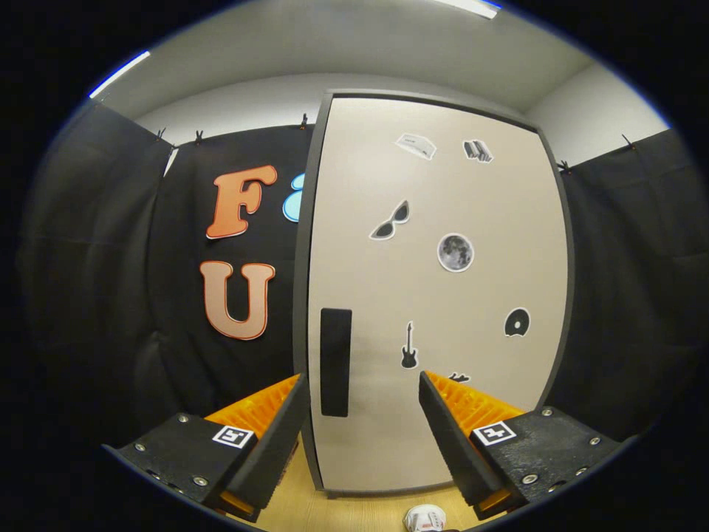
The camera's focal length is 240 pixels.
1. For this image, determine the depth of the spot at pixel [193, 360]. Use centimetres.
That's 75.0 centimetres.
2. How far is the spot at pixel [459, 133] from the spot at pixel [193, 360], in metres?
I get 1.140 metres.
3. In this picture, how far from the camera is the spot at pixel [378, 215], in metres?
Looks like 0.266 metres.
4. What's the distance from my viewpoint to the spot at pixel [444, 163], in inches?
It's 10.6 inches away.
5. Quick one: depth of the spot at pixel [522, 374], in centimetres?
Estimated at 23.8 centimetres.
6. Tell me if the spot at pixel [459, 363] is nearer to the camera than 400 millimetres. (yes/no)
yes
